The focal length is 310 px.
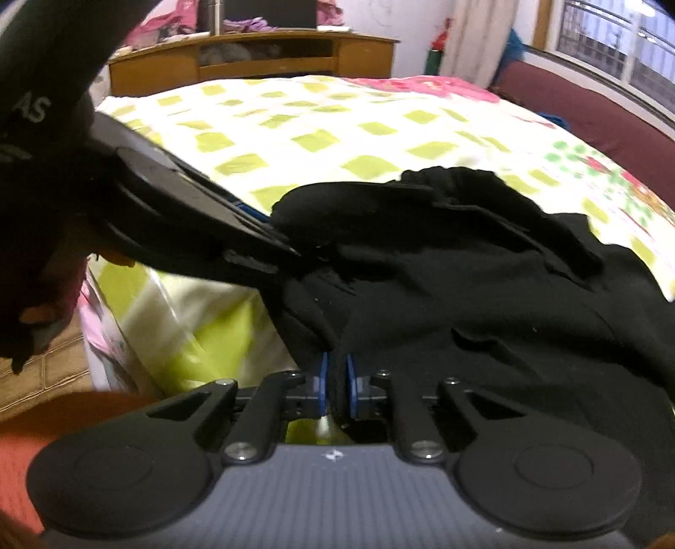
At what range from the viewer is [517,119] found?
0.698 m

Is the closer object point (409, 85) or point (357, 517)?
point (357, 517)

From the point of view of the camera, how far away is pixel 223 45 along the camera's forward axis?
2.998 ft

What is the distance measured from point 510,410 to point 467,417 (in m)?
0.015

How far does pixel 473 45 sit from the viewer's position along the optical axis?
1.535 metres

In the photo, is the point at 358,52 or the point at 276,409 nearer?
the point at 276,409

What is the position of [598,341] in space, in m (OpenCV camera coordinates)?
(0.170, 0.036, 0.145)

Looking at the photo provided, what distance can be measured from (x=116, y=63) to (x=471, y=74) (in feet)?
6.873

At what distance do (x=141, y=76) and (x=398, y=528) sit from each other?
1308 millimetres

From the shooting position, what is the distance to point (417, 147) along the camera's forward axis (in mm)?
361

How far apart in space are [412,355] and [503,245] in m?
0.128

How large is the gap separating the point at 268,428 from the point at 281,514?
0.98 inches

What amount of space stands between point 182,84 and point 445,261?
3.942 ft

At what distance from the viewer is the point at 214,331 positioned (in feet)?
0.579

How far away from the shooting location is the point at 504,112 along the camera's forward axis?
74.5 cm

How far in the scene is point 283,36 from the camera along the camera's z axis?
1.005 m

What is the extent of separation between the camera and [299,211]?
169 mm

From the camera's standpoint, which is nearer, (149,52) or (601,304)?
(601,304)

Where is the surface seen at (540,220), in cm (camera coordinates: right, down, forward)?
(16.7, -5.3, 21.0)

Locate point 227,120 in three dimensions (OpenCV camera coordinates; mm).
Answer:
(-170, -266, 437)

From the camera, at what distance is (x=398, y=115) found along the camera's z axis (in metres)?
0.457

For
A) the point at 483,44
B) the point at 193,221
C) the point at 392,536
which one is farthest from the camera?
the point at 483,44

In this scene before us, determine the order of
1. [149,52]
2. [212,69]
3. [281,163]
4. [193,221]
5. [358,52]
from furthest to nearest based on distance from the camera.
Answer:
[358,52], [212,69], [149,52], [281,163], [193,221]
